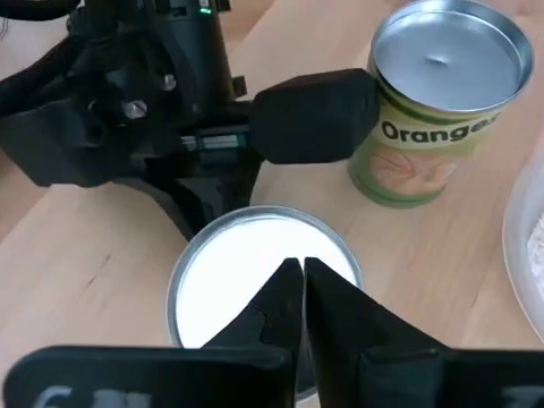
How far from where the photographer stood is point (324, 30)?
0.307 metres

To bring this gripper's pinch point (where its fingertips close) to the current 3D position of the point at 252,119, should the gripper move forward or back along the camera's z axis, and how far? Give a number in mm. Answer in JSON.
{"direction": "forward", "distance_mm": 35}

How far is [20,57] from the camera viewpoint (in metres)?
0.254

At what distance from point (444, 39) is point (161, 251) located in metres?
0.195

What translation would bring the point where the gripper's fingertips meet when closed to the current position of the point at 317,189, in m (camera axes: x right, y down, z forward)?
(0.022, -0.030, 0.137)

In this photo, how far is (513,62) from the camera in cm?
16.3

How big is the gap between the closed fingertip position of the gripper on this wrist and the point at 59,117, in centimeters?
9.0

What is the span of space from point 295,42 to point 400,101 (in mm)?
173

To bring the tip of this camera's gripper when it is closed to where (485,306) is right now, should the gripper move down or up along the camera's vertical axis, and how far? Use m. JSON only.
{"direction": "down", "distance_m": 0.038}

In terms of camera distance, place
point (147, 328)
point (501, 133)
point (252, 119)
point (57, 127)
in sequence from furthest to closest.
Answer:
point (501, 133) → point (147, 328) → point (252, 119) → point (57, 127)

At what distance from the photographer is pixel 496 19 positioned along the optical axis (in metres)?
0.172

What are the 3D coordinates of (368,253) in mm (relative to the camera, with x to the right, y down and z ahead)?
(59, 30, 227)

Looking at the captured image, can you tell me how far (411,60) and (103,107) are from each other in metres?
0.130

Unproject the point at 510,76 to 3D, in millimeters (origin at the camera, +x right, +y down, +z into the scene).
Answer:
(103, -55, 160)

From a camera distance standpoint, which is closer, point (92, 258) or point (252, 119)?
point (252, 119)

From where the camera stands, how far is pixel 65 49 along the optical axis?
0.446ft

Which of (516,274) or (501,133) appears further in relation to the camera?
(501,133)

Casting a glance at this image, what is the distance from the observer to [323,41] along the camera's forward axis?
0.991 ft

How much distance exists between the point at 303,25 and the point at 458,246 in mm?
216

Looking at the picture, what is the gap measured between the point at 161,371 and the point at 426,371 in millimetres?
28

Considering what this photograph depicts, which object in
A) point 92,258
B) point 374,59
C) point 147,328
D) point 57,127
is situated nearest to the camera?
point 57,127

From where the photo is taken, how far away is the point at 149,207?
0.248 m

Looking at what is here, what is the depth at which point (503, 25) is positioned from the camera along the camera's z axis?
0.558 ft

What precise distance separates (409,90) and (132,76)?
0.368 ft

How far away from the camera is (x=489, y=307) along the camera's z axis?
20.9 cm

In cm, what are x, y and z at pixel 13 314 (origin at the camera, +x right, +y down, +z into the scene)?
(-16.1, 6.9, 22.2)
